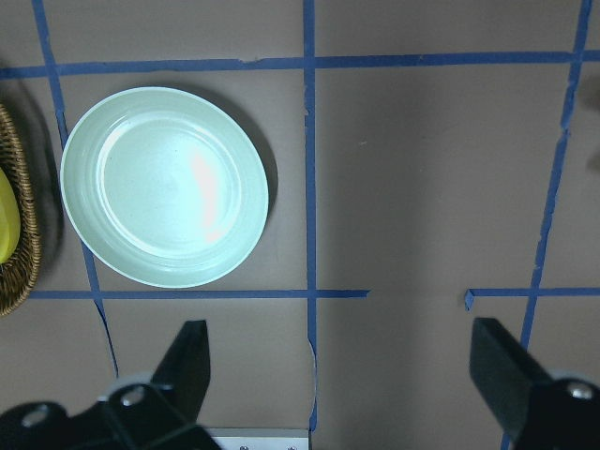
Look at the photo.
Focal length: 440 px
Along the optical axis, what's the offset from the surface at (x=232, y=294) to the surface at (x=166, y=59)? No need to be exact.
about -3 inches
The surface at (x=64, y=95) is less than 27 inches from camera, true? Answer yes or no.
yes
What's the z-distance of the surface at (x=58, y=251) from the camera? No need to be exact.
about 18 inches
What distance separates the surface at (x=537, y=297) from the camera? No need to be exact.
about 18 inches
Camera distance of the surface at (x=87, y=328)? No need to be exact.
about 20 inches
